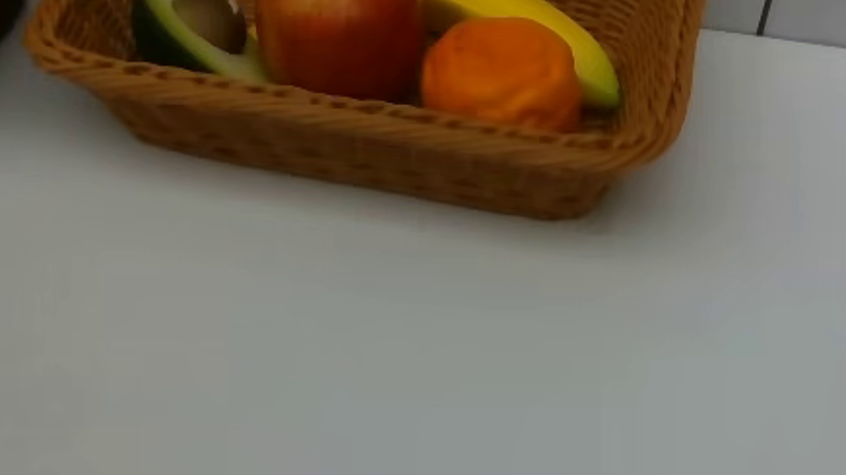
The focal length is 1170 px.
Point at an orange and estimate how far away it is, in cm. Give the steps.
Position in the image: (497, 68)
Opposite edges: (427, 56), (578, 82)
Size in the image = √((578 - 427)² + (82 - 56)²) = 153 px
Physical size ≈ 7.0 cm
Distance = focal length × physical size / size in the image = 1170 × 7.0 / 153 = 53.5 cm
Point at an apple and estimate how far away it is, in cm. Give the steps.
Position in the image: (342, 33)
Opposite edges: (257, 19), (422, 19)
Size in the image = 422 - 257 = 165 px
Physical size ≈ 7.7 cm
Distance = focal length × physical size / size in the image = 1170 × 7.7 / 165 = 54.6 cm
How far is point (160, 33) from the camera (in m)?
0.546
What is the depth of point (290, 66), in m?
0.543
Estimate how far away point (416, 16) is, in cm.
55.7
